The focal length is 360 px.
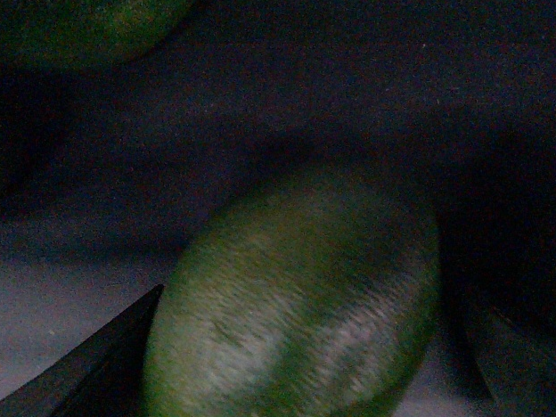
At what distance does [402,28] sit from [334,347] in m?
0.10

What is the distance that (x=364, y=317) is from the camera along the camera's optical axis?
0.210 feet

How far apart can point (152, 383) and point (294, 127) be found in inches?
3.16

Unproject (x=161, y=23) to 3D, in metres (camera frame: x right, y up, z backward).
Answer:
(-0.036, 0.058, -0.111)

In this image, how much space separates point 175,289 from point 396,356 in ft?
0.15

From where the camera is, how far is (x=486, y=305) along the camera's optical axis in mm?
83

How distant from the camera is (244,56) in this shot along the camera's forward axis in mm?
117

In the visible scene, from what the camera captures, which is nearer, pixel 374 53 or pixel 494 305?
pixel 494 305

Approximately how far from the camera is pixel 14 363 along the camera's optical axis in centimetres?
10.8

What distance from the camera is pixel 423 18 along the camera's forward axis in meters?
0.12

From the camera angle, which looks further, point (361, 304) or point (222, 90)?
point (222, 90)

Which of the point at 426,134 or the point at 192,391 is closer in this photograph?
the point at 192,391

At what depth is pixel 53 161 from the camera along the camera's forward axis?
0.12 m

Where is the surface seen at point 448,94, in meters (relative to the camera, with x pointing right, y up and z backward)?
(0.053, 0.036, -0.111)

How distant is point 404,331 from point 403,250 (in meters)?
0.01

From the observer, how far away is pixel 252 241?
6.8 centimetres

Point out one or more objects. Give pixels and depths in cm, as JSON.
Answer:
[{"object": "dark green avocado", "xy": [297, 308], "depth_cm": 6.3}]

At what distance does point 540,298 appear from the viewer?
0.09 m
